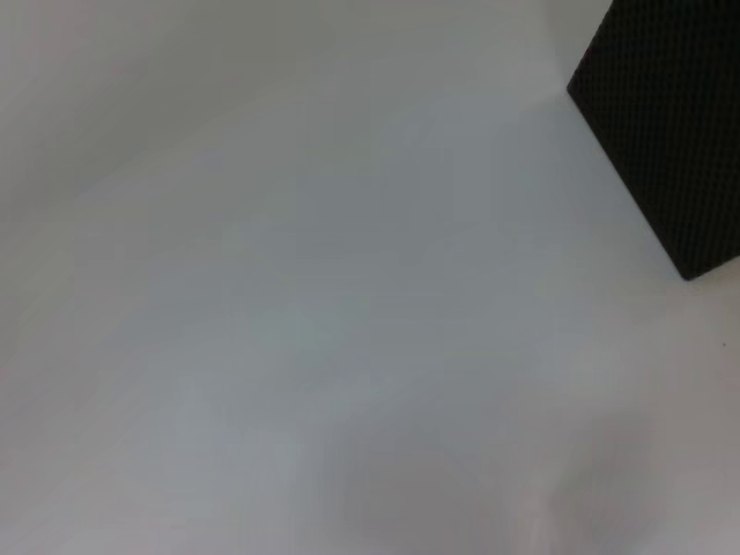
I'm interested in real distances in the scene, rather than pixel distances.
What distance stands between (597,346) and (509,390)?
2.8 centimetres

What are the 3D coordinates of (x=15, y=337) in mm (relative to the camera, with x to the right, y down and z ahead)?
(-103, 16, 201)

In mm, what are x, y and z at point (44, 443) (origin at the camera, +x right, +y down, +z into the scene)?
(-91, 45, 194)

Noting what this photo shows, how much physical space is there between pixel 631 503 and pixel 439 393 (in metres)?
0.058

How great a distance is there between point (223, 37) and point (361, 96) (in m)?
0.048

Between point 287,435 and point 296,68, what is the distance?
0.369ft

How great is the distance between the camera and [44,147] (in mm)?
214

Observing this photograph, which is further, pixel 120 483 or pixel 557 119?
pixel 557 119

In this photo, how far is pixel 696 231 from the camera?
0.189 metres

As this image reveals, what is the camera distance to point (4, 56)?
0.727 feet

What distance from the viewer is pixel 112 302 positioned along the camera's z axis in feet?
0.666

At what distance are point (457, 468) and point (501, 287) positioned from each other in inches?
2.08

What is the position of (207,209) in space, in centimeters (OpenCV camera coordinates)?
(-5.1, -2.1, 21.0)

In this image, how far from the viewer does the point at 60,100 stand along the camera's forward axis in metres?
0.218

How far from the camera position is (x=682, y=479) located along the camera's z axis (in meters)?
0.191

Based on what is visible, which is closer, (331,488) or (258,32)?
(331,488)

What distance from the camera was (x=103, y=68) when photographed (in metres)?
0.220

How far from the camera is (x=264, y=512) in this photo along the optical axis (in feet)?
0.620

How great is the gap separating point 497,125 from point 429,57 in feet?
0.102

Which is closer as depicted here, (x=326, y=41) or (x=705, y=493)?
(x=705, y=493)

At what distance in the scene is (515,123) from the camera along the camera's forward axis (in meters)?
0.217
